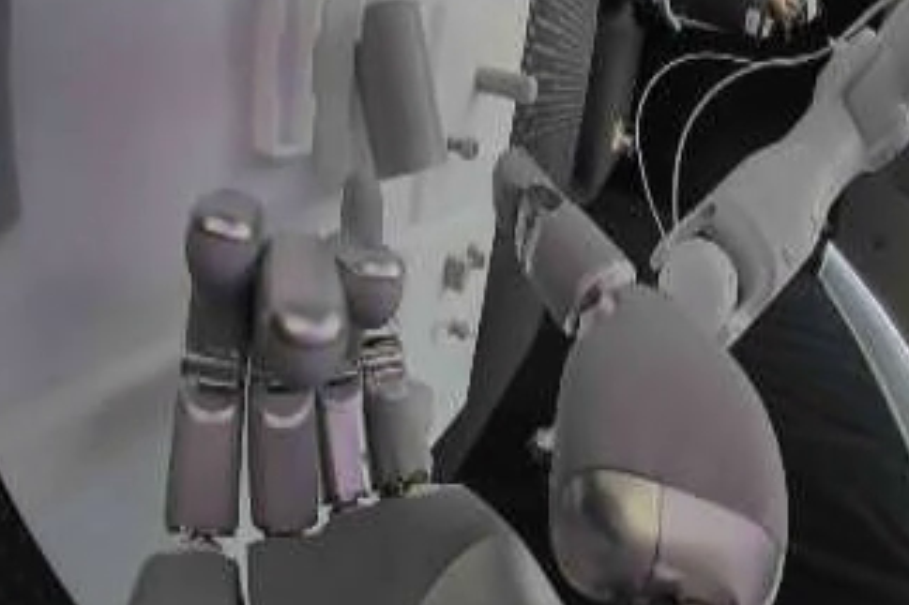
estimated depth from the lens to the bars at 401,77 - 5.7 in.
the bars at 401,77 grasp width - 1.3 in.
